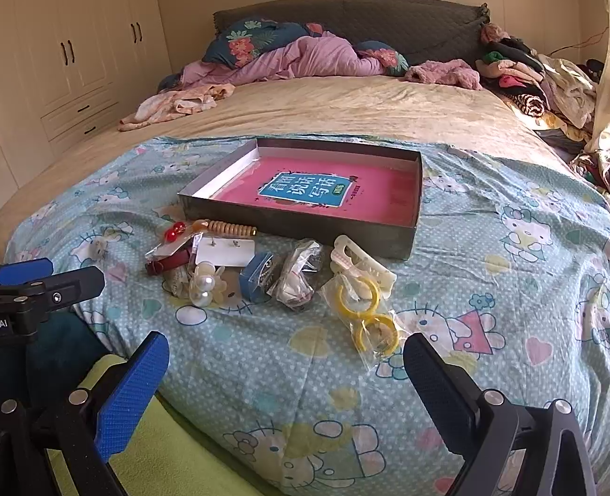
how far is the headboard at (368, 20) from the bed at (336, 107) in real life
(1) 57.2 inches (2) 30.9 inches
(1)
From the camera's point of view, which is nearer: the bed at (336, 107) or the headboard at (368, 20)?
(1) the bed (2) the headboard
(1)
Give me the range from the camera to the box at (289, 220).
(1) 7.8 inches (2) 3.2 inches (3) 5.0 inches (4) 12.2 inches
(4)
